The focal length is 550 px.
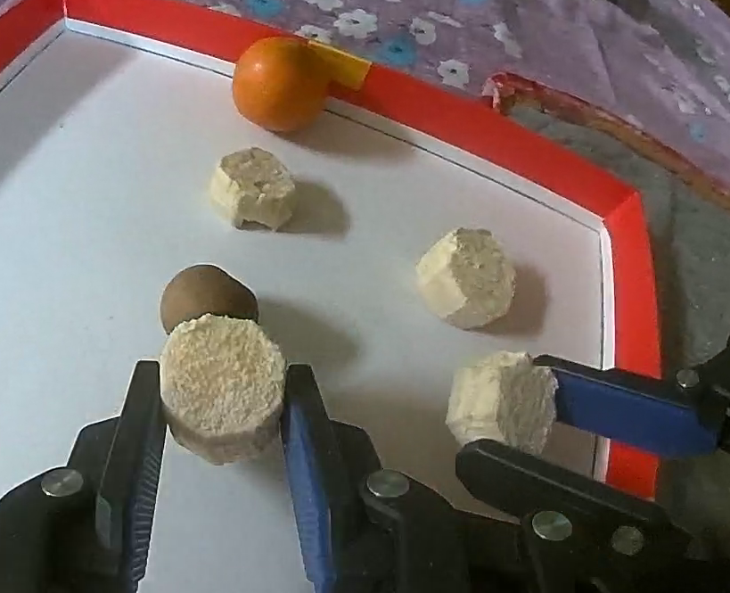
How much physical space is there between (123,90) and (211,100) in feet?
0.114

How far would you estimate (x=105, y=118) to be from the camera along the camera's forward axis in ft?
0.575

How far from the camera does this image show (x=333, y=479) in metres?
0.085

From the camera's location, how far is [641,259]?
191 millimetres

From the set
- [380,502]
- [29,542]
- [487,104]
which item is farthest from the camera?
[487,104]

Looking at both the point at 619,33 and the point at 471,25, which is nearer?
the point at 471,25

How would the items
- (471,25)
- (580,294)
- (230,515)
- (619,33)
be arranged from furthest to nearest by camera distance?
(619,33)
(471,25)
(580,294)
(230,515)

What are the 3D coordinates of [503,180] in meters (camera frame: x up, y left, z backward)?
(0.046, -0.059, -0.220)

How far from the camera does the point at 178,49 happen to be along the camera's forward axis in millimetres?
198

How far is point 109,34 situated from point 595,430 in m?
0.233

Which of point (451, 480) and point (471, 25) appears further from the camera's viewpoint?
point (471, 25)

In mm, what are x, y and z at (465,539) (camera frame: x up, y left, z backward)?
(-37, -17, -79)

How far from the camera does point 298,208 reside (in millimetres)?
180

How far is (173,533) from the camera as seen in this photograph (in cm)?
12.1

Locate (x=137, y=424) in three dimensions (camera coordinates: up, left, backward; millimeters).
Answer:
(-24, 39, -90)

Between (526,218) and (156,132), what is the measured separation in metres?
0.147

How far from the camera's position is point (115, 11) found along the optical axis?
0.187 meters

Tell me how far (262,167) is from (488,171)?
0.099 metres

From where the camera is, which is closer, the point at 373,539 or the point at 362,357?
the point at 373,539

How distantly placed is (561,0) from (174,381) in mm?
394

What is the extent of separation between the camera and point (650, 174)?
26.8 cm

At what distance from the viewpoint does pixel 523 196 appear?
0.222 m
